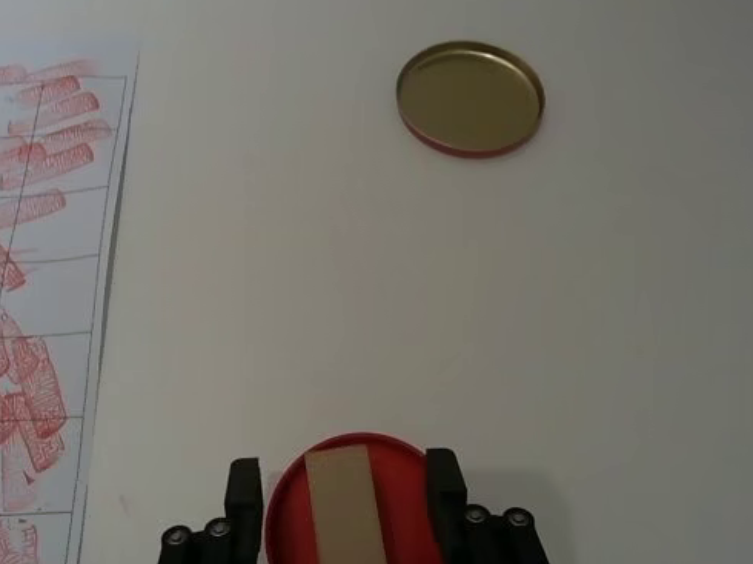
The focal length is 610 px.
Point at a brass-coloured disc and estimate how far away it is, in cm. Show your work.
Position in the image: (471, 99)
Edges: (397, 99), (544, 99)
Size in the image = 544 - 397 = 147 px
True size: about 6.7 cm
Distance = focal length * true size / size in the image = 610 * 6.7 / 147 = 27.8 cm
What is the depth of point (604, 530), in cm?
20.3
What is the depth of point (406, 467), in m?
0.197
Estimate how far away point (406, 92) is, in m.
0.276
